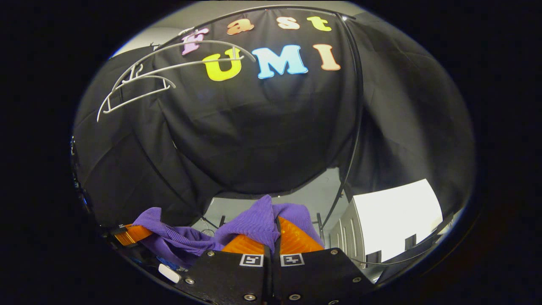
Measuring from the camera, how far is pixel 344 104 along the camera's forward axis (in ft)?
3.01

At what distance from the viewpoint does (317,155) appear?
1220 millimetres

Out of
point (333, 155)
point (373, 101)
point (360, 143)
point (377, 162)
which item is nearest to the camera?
point (373, 101)

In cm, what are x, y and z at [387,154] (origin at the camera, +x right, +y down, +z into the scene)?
(75.8, -1.1, 65.0)

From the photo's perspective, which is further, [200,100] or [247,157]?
[247,157]

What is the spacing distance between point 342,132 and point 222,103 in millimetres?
1031

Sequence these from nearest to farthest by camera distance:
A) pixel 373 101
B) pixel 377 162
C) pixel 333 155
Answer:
pixel 373 101 → pixel 377 162 → pixel 333 155

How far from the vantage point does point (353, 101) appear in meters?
0.83

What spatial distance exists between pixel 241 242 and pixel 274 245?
0.083 feet

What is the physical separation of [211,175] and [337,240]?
1197mm

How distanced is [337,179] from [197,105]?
5.008 ft

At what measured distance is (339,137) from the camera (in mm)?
1120

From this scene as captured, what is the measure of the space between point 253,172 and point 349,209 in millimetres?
901

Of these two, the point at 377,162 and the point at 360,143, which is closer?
the point at 377,162

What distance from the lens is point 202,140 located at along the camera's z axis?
100.1cm

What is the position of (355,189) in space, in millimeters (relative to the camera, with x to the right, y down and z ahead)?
(801, 360, 1082)

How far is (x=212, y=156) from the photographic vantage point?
3.562 ft

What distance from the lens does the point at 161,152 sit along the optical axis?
0.91 metres

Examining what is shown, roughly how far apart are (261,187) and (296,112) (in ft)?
2.87

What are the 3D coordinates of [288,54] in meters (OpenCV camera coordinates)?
(0.117, -0.805, 0.696)

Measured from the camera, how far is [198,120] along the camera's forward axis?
92.2 centimetres

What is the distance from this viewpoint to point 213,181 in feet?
4.17

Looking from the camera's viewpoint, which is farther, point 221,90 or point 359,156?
point 359,156
